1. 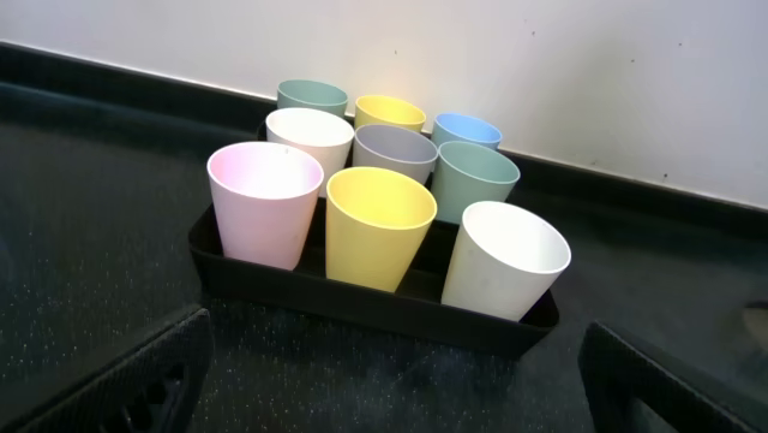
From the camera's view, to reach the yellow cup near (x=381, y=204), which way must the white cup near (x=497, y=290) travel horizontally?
Left
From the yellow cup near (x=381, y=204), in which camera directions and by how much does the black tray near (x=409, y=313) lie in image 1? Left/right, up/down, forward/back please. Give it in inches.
Right: 0.7 inches / down: 3.0 inches / back: 1.2 inches
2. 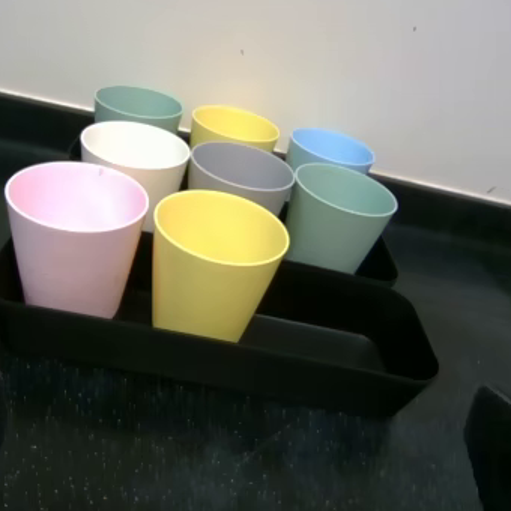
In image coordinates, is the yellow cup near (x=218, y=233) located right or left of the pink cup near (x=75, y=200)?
Right
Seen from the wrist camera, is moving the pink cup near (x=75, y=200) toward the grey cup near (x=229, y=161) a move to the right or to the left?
Right
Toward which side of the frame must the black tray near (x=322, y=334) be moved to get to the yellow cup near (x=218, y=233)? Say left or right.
Left
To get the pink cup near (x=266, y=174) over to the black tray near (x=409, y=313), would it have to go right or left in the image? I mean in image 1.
Right
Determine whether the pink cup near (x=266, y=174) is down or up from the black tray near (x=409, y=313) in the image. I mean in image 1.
Up
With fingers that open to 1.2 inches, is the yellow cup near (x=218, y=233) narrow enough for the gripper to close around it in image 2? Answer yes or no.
No
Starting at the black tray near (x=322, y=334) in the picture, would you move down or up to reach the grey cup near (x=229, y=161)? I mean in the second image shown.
Up
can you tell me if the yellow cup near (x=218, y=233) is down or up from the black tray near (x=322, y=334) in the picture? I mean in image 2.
Up
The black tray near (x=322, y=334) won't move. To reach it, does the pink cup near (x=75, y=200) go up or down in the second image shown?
Down
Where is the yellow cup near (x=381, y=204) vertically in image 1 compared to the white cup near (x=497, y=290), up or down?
Up
